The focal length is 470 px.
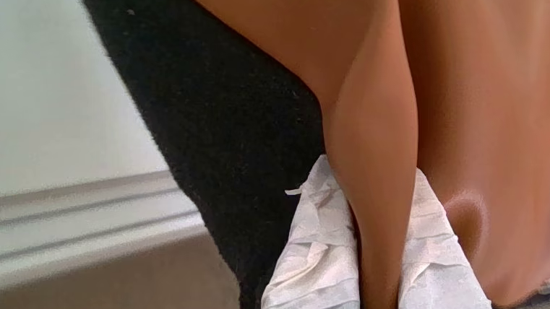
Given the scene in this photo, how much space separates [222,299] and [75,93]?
15.93 inches

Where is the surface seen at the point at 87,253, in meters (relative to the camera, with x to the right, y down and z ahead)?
(-0.253, 0.135, 0.656)

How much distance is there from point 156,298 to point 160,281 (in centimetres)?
2.8

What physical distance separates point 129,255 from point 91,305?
0.307ft

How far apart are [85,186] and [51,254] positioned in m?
0.105

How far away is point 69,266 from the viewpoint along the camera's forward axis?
0.639 m

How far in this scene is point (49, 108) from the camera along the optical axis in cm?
70.2

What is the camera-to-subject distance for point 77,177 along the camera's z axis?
686 mm

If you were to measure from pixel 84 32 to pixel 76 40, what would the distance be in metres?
0.021

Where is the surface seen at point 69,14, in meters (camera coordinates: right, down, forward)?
(-0.318, -0.218, 0.781)

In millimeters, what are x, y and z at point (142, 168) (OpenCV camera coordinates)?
(-201, 23, 746)

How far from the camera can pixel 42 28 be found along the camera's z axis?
2.446 feet

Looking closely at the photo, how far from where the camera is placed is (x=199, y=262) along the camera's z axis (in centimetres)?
80.5

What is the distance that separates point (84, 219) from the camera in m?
0.670

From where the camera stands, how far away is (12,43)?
2.335 ft

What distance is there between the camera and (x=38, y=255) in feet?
2.040

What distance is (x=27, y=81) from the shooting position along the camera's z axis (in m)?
0.700
